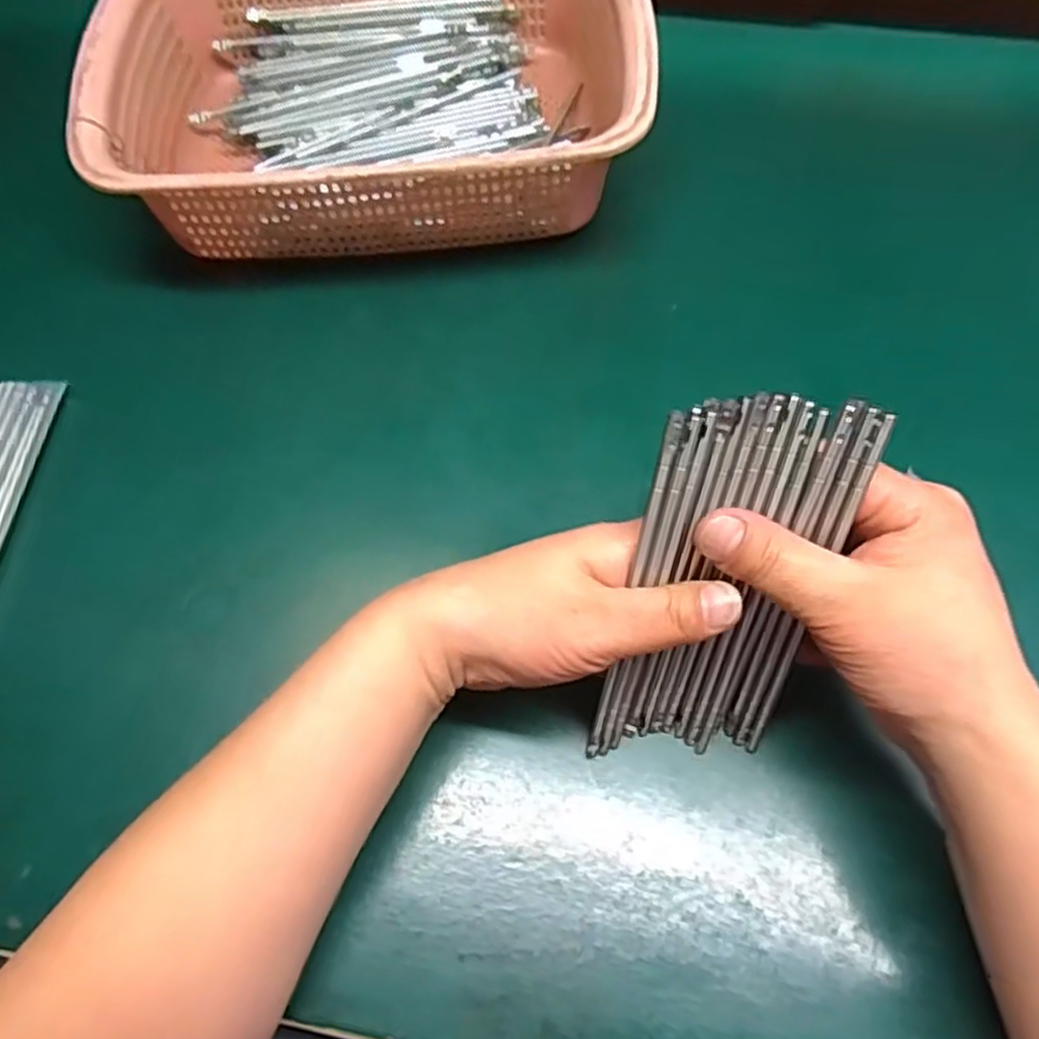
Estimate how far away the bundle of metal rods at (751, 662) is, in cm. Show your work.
Opposite edges: (793, 396), (699, 754)
Actual size: about 13.1 cm
Apparent size = sqrt((793 - 699)^2 + (754 - 396)^2) = 370 px
Focal length: about 740 px
Distance = focal length * actual size / apparent size = 740 * 13.1 / 370 = 26.2 cm
